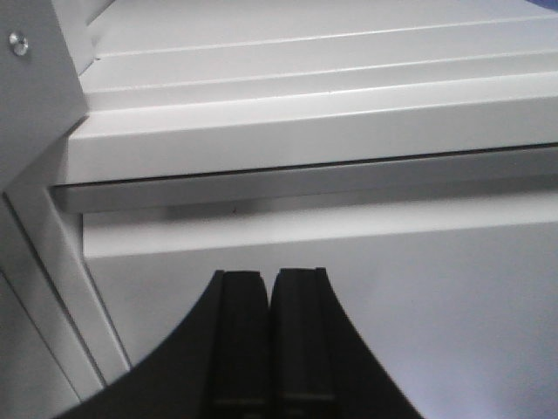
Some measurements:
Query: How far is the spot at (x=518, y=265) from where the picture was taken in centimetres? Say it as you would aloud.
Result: twenty-two centimetres
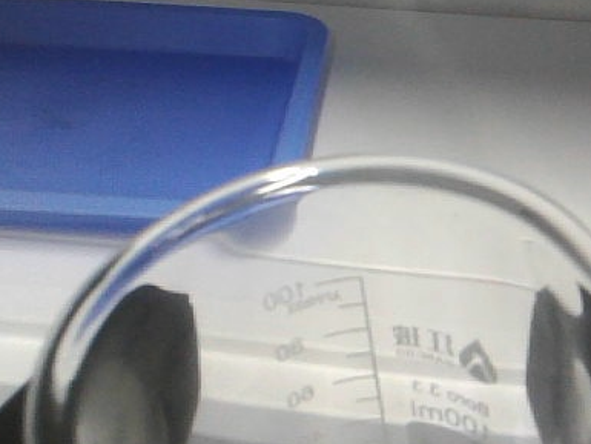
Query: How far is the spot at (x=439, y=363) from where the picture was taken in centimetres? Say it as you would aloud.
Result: thirteen centimetres
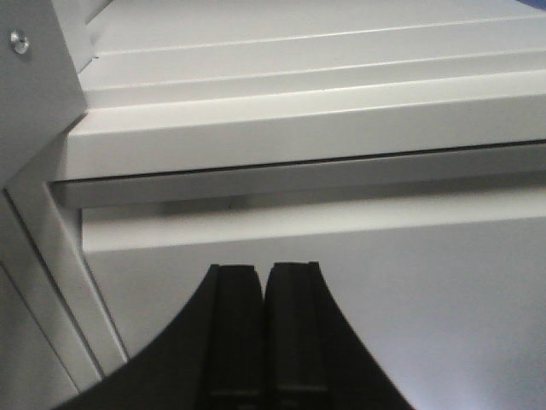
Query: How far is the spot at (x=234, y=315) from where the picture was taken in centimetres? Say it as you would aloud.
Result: nine centimetres
